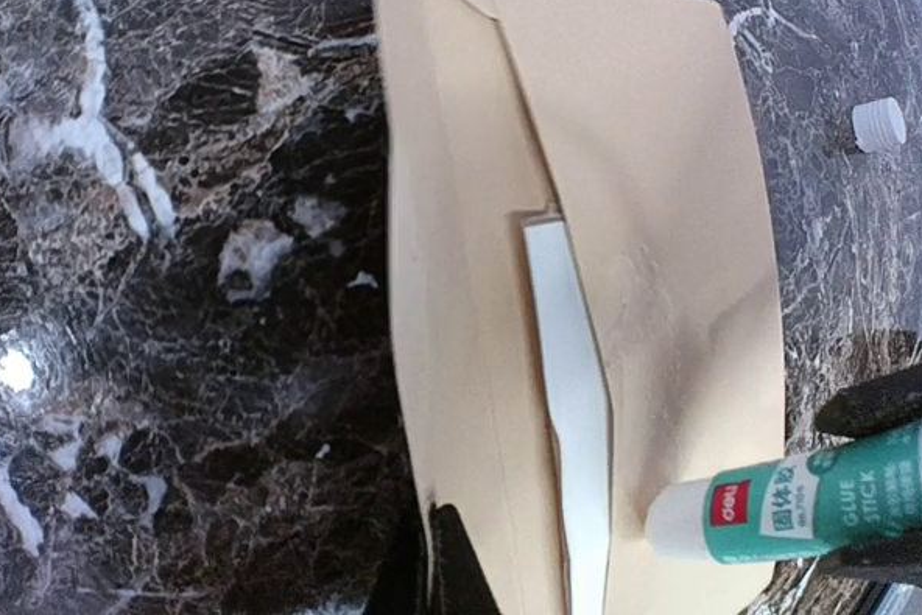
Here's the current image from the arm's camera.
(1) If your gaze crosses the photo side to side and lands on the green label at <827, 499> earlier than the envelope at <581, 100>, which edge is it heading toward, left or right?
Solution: left
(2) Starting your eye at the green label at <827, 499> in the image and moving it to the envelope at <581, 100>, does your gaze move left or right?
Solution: left
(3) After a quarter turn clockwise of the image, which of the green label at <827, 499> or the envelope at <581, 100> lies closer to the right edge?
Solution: the envelope
